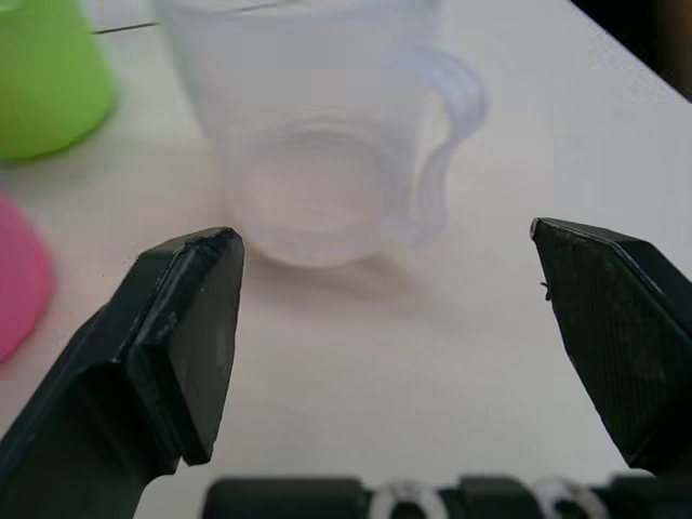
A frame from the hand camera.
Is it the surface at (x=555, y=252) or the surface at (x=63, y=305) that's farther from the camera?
the surface at (x=63, y=305)

